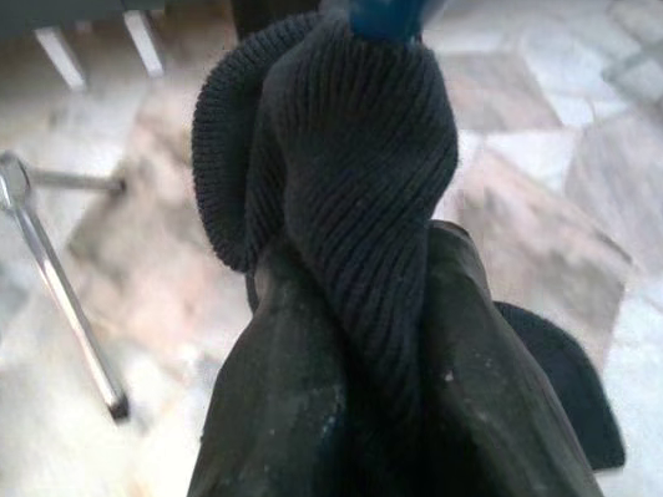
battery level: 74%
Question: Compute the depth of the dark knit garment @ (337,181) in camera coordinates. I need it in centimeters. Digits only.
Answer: 7

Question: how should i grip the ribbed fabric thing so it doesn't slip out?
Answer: pinch a thick fold firmly

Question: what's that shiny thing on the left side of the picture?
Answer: a metal furniture leg

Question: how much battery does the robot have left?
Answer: the battery is at 74%.

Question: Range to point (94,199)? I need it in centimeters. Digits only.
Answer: 94

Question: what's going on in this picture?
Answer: a dark ribbed knit item hangs by the tips of two dark gripper fingers above a pale, patterned stone floor, with some shiny metal legs off to the side.

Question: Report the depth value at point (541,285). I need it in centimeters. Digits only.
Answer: 78

